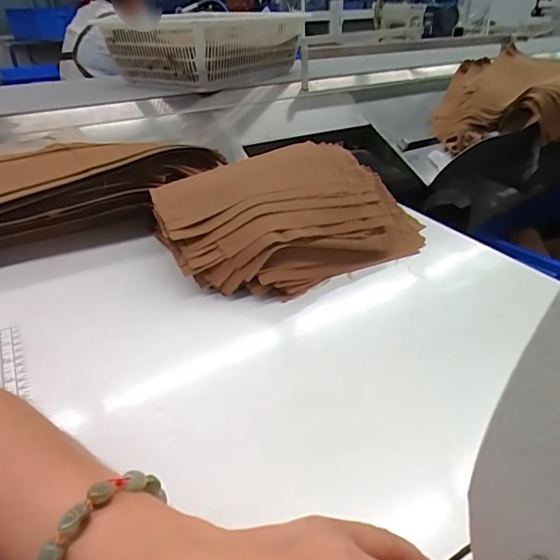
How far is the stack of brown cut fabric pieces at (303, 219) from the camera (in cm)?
51.7
